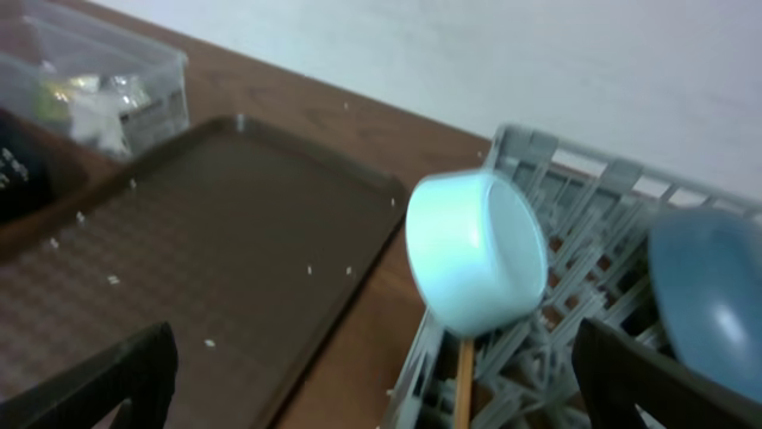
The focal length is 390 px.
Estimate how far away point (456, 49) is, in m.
0.56
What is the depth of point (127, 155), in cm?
45.6
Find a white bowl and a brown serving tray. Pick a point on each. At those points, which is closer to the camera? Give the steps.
White bowl: at (478, 246), depth ≈ 22.8 cm
Brown serving tray: at (223, 242), depth ≈ 39.4 cm
Depths: 22.8 < 39.4
Closer: white bowl
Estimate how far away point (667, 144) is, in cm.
52.1
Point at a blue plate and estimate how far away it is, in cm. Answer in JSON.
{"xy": [705, 242], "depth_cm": 28.0}
